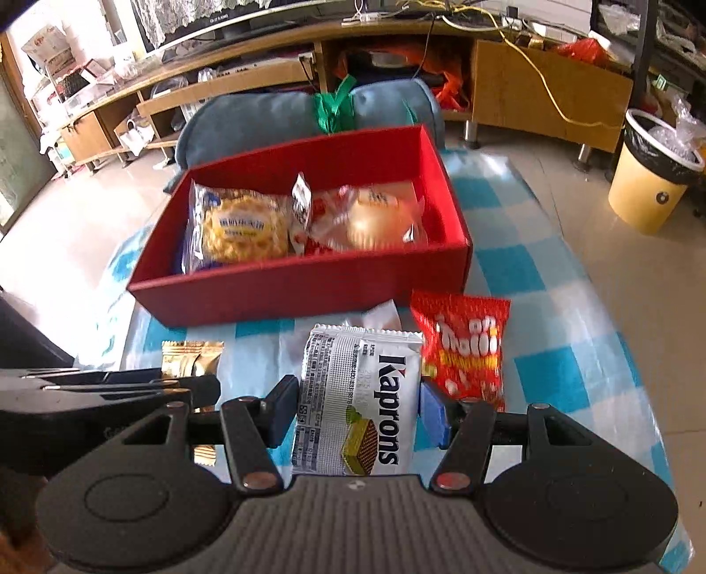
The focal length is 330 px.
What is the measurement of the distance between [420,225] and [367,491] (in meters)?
0.244

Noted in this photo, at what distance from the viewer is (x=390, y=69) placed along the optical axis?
2.408 feet

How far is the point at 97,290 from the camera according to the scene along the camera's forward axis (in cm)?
34.9

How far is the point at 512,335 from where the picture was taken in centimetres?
23.9

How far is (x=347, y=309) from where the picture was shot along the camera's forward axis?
0.265 metres

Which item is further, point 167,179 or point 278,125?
point 167,179

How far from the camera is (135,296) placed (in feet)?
0.793

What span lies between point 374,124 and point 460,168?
0.122 metres

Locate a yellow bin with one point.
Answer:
(649, 186)

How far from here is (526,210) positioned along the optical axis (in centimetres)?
30.8

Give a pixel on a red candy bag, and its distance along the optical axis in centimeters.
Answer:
(468, 349), 22.4 centimeters

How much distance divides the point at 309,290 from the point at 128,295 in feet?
0.825

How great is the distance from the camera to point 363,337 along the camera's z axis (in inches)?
5.63

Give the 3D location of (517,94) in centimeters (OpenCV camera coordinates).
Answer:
(39.3, -51.7, 60.6)

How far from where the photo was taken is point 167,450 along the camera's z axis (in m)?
0.059

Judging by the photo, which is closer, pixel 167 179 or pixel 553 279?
pixel 553 279

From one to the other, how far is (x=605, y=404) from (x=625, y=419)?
25 mm

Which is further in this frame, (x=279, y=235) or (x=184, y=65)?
(x=184, y=65)

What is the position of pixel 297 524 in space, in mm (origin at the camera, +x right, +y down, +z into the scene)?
(-10, 36, 45)
